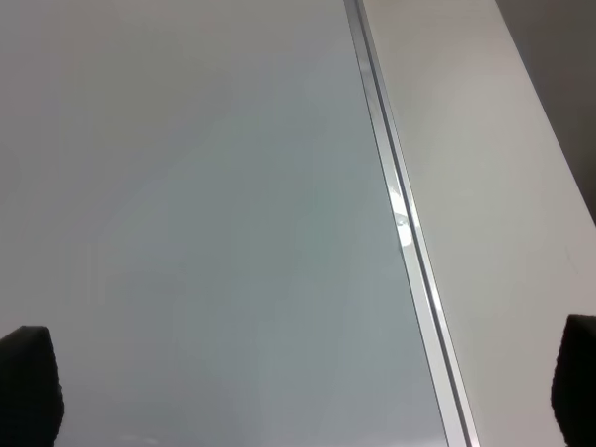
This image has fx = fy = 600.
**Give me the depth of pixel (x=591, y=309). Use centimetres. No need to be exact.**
41 cm.

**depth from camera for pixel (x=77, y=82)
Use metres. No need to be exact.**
0.54 m.

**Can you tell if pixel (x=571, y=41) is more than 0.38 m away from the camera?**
Yep.

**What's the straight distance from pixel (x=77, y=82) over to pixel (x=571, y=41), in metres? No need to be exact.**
0.60 m.

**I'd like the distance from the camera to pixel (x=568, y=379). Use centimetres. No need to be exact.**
12 cm.

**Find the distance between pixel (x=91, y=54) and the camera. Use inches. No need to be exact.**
22 in.

